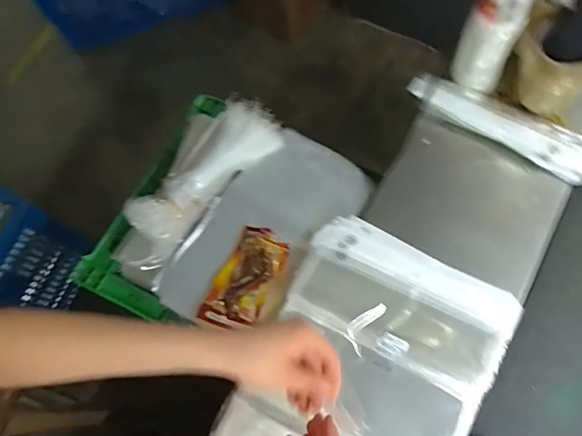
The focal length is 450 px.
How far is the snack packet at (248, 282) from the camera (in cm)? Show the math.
Edges: (269, 228), (221, 327)
True size: about 15.2 cm
Apparent size = sqrt((269 - 221)^2 + (327 - 228)^2) = 110 px
Depth = focal length * true size / apparent size = 450 * 15.2 / 110 = 62.2 cm
